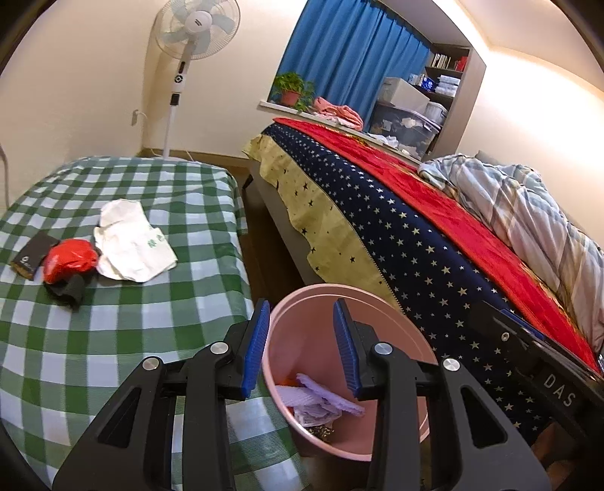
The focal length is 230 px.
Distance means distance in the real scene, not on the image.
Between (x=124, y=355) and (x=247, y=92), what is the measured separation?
1528mm

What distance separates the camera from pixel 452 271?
271mm

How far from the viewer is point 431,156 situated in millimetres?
2103

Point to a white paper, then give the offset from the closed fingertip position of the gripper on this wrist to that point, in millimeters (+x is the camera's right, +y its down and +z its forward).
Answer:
(132,246), offset (-200, -36, 91)

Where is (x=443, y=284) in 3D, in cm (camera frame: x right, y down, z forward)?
(19.7, 5.2, 27.9)

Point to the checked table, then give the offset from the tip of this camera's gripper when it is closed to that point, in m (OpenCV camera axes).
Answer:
[125, 340], offset (-0.156, 0.047, 0.018)

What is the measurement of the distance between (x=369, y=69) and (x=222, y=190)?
2412 mm

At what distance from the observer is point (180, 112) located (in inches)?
43.55

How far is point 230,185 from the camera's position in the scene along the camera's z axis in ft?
1.488

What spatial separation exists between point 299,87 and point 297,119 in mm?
330

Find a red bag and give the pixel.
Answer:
(70, 264)

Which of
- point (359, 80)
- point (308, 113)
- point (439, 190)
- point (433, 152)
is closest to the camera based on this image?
point (439, 190)

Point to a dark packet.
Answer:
[32, 257]

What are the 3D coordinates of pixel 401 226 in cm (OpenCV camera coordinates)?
(15.9, -3.3, 35.1)

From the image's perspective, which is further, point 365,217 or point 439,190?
point 439,190

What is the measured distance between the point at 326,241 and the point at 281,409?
369mm

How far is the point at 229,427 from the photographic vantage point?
126mm

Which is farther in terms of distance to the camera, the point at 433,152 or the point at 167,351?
the point at 433,152

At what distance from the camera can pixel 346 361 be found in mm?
82

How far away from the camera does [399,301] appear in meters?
0.339

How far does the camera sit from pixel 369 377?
0.217 feet
